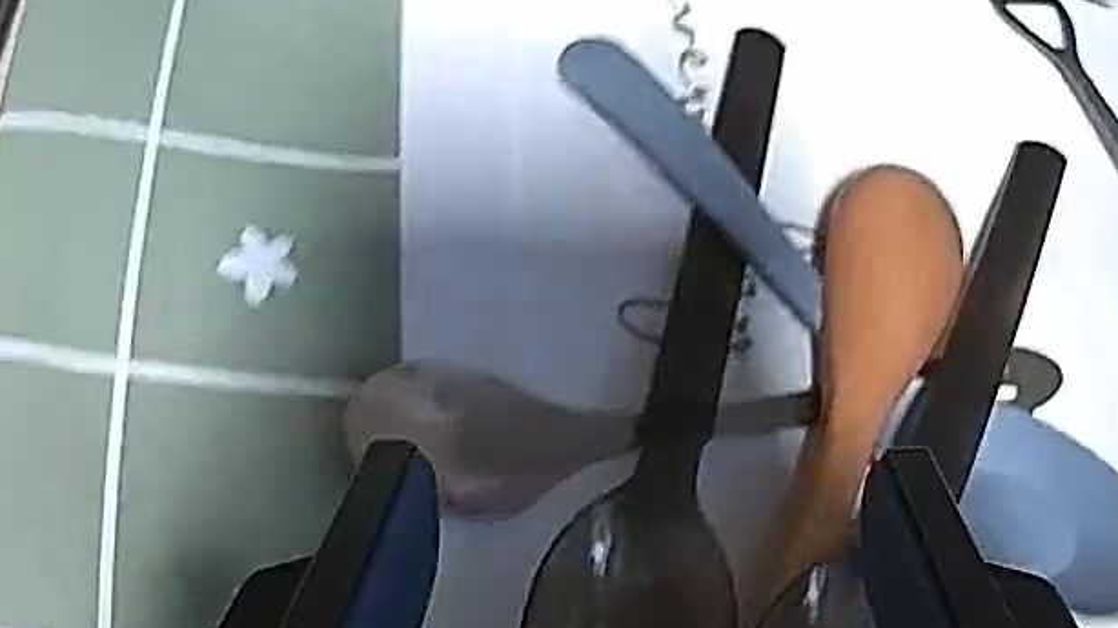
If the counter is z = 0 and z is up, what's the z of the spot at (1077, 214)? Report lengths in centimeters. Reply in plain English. Its height is 0.0 cm.
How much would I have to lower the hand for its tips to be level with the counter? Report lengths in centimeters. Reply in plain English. I'd estimate 5.0 cm.
